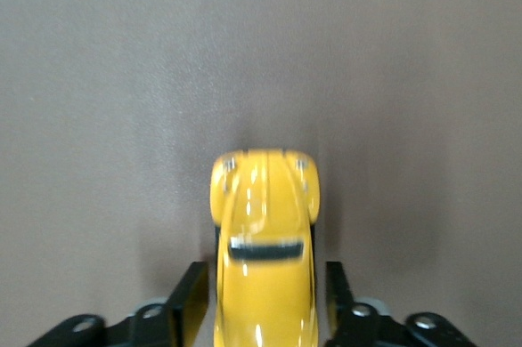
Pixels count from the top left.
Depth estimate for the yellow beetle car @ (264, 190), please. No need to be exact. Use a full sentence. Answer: From the lens, the yellow beetle car is about 13 cm away.
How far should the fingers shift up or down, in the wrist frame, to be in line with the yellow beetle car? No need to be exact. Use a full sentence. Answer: Aligning the fingers with the yellow beetle car, as seen in the wrist camera, takes a vertical move of 5 cm up.
